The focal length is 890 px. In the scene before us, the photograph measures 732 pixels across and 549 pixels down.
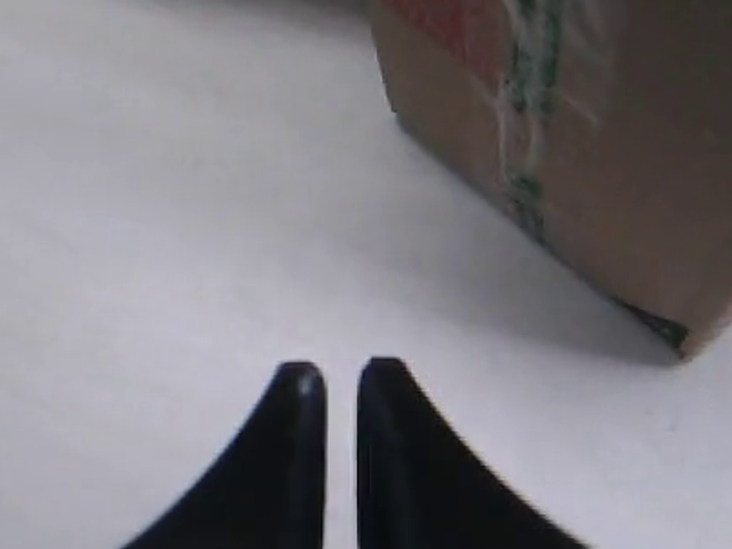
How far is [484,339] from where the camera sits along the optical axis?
1.002 ft

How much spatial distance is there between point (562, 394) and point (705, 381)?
0.146ft

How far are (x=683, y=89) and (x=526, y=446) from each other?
5.78 inches

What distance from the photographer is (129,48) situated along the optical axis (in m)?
0.358

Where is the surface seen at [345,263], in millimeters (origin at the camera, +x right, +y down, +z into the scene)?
(-7, -4, 318)

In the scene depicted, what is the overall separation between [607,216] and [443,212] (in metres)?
0.082

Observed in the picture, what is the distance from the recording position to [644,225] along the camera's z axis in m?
0.237

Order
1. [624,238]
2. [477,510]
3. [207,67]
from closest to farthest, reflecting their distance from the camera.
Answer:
1. [477,510]
2. [624,238]
3. [207,67]

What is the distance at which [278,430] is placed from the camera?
0.095 m

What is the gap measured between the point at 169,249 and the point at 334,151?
0.235 ft

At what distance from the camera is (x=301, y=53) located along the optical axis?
0.351 metres

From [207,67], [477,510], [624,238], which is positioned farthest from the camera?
[207,67]

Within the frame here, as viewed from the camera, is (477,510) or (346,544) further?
(346,544)

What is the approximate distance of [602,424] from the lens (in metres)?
0.293

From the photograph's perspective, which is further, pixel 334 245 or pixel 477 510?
pixel 334 245

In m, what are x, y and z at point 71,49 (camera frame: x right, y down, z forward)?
(-0.122, -0.093, 0.360)

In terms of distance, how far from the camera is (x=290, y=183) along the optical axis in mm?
330

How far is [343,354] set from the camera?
307 mm

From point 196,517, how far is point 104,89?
0.304m

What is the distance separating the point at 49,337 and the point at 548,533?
269 mm

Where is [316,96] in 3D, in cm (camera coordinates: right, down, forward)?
(-1.9, -6.9, 34.3)

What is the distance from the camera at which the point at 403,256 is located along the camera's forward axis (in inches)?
12.50
